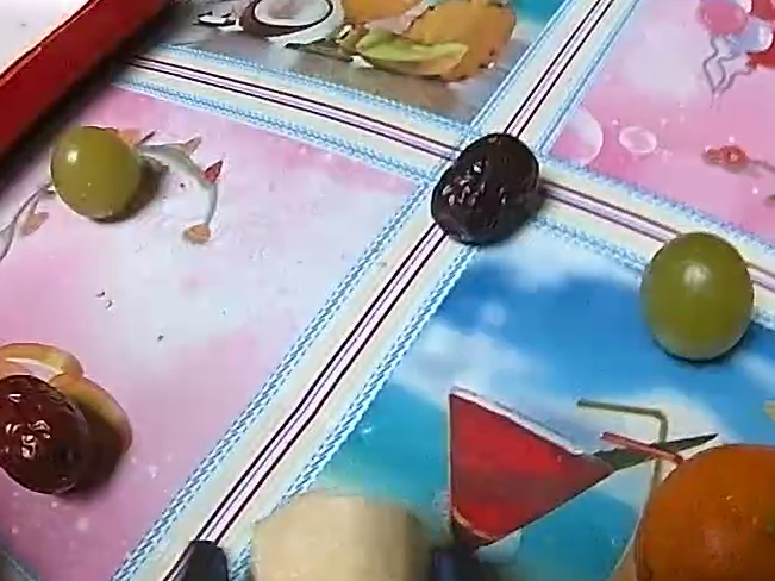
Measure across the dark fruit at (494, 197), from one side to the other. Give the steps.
Physical size ≈ 2.1 cm
Edge pixels: (456, 159), (521, 224)
Size in pixels = √((521 - 456)² + (224 - 159)²) = 92 px
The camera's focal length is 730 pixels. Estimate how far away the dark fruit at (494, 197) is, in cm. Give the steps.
Distance from the camera = focal length · physical size / size in pixels = 730 · 2.1 / 92 = 16.7 cm
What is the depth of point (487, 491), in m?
0.136
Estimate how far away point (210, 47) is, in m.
0.227
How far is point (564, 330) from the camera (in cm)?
14.9
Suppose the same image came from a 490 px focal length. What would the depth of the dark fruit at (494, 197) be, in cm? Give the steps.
Distance from the camera = focal length · physical size / size in pixels = 490 · 2.1 / 92 = 11.2 cm
